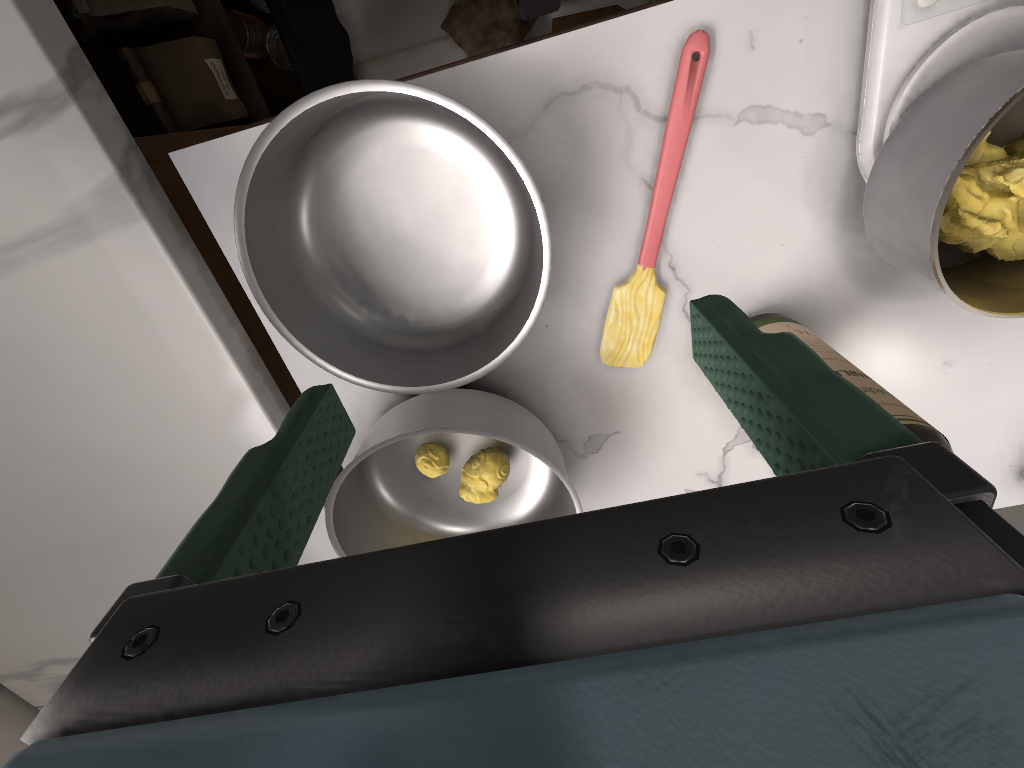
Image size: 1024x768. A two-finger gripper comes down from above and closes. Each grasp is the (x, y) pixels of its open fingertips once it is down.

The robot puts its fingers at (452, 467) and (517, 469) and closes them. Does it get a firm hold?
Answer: Yes

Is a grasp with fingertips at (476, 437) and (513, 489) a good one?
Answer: Yes

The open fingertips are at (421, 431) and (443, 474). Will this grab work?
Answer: Yes

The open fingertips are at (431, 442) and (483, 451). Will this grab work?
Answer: No

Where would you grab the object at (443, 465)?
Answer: [[406, 449], [458, 458]]

